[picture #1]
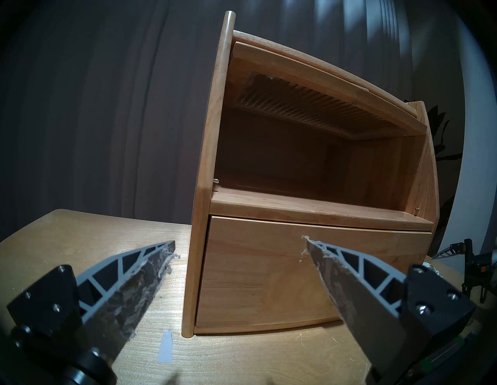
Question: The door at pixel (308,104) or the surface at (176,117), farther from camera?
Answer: surface at (176,117)

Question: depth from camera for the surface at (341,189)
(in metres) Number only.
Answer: 0.509

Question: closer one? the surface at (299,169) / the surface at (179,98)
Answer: surface at (299,169)

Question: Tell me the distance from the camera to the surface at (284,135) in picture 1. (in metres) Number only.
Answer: 0.543

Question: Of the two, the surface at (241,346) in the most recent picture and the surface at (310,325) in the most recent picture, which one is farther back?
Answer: surface at (310,325) in the most recent picture

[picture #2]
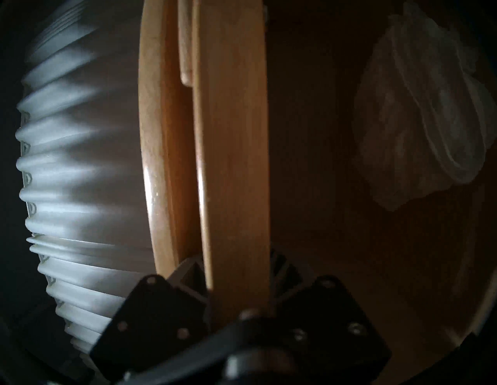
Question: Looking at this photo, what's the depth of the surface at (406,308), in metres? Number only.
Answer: 0.153

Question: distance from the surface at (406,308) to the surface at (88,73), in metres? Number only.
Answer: 1.451

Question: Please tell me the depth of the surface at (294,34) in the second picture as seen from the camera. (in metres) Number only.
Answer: 0.303

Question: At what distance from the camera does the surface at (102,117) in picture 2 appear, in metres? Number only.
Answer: 0.876

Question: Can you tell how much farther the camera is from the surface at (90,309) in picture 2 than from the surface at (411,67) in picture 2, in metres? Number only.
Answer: 0.936

